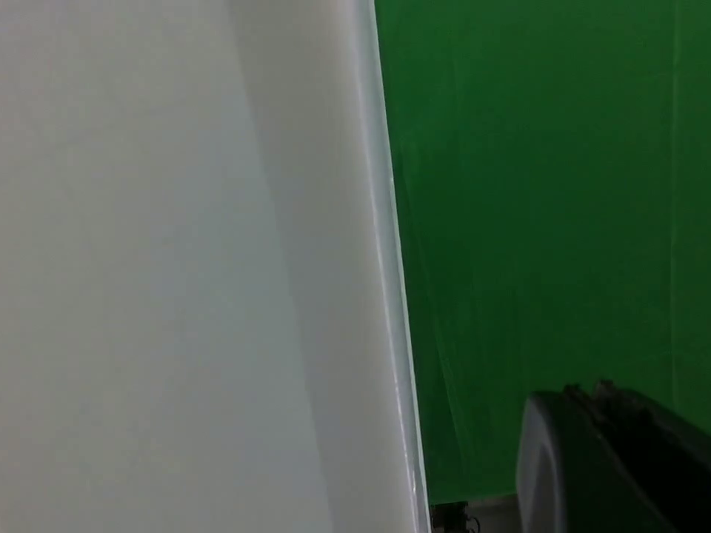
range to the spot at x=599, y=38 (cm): 64.1
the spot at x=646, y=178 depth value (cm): 70.2
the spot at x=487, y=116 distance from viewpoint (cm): 67.3
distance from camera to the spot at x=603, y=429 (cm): 10.2
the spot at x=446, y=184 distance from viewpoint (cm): 70.4
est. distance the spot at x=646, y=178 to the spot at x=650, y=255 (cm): 8.8
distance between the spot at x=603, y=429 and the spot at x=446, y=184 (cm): 61.4
